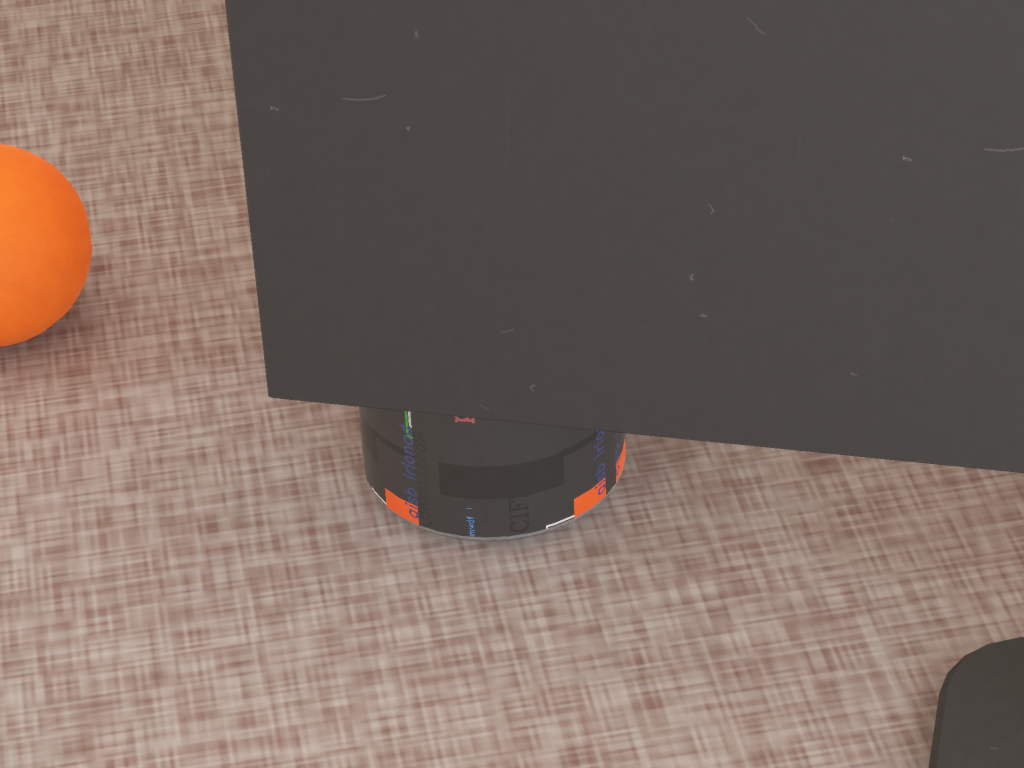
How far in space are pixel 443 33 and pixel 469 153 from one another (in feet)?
0.091

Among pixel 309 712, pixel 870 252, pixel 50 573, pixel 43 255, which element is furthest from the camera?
pixel 43 255

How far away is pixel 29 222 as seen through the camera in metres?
0.848

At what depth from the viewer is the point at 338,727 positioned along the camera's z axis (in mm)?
739

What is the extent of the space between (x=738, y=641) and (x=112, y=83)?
36.0cm

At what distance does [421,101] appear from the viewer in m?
0.582

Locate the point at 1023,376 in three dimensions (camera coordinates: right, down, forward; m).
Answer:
(0.104, -0.002, 0.590)

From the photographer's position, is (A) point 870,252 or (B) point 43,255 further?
(B) point 43,255

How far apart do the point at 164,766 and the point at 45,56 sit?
37.0 centimetres

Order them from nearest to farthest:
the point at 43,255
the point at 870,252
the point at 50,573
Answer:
the point at 870,252, the point at 50,573, the point at 43,255

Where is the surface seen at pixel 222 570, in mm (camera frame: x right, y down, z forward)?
(-79, 51, 792)

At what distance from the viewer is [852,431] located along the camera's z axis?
23.91 inches

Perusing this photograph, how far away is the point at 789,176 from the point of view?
57.4cm

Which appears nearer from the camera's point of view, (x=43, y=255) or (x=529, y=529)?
(x=529, y=529)

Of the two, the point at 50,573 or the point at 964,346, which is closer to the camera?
the point at 964,346

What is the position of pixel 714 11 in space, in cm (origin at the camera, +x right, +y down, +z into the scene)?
(3.9, -7.1, 55.5)

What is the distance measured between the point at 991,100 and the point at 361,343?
148 millimetres

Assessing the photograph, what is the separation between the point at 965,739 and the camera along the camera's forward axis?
2.338ft

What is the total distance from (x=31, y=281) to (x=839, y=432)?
32.2 centimetres

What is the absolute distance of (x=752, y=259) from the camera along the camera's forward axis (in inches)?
23.12

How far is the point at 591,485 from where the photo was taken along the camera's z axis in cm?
79.5

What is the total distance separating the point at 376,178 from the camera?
595mm

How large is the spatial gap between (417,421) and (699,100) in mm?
225
